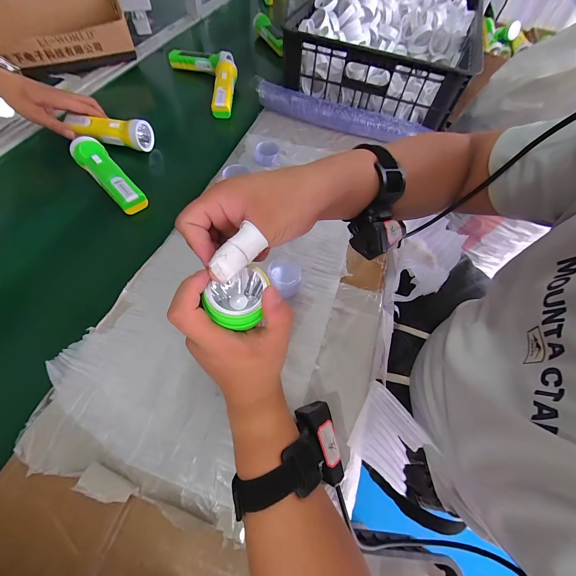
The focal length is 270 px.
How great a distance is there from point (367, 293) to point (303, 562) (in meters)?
0.293

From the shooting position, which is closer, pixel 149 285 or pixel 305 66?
pixel 149 285

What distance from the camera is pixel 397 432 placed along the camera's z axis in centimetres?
30.6

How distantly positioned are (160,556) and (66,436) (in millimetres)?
148

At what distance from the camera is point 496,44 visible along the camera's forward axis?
94.6 centimetres

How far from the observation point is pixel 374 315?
37.1 cm

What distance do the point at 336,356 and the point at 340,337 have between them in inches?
1.03

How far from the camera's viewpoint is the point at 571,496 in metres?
0.145

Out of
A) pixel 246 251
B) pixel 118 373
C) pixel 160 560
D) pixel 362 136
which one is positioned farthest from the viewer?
pixel 362 136

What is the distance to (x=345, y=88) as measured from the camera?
56.0 cm

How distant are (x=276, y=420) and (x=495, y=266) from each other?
90.3 cm

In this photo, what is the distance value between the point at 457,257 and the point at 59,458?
536 mm

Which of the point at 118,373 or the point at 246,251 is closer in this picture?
the point at 246,251

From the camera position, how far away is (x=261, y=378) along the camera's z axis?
212mm

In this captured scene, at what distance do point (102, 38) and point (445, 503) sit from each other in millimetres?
1120

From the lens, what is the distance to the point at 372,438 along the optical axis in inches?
11.43

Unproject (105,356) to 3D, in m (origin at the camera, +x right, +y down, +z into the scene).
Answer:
(-0.214, 0.081, 0.311)

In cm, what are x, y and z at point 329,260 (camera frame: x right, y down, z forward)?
(6.6, -4.3, 41.4)

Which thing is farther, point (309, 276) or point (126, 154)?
point (126, 154)

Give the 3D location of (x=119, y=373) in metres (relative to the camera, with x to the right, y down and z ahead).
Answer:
(-0.193, 0.098, 0.304)

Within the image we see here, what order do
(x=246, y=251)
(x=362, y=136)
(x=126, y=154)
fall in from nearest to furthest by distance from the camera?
(x=246, y=251)
(x=126, y=154)
(x=362, y=136)

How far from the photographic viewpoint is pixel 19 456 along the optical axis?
26.3 centimetres

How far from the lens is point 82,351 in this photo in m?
0.312
